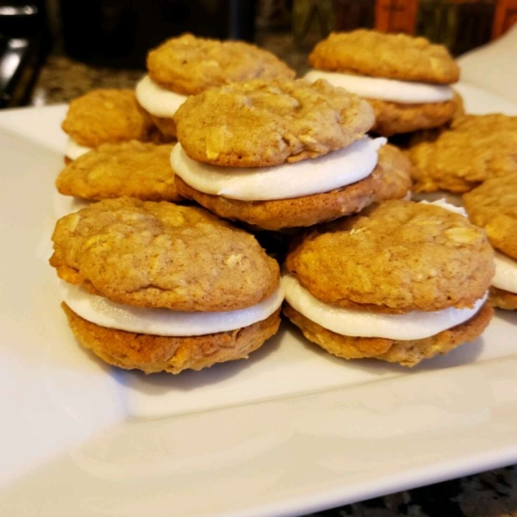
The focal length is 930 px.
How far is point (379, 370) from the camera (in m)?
0.313
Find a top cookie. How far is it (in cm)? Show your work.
Pixel: (162, 256)
Edge pixels: (53, 239), (277, 277)
Span in the image = √((277 − 53)² + (277 − 239)²) = 227 px
Physical span ≈ 7.2 cm
Depth = focal length × physical span / span in the image = 930 × 7.2 / 227 = 29.5 cm
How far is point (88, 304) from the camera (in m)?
0.297
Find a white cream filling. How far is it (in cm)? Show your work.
Pixel: (164, 315)
Edge pixels: (65, 302), (267, 317)
Span in the image = √((267 − 65)² + (317 − 302)²) = 203 px
Physical span ≈ 6.4 cm
Depth = focal length × physical span / span in the image = 930 × 6.4 / 203 = 29.3 cm
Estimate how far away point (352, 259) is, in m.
0.302
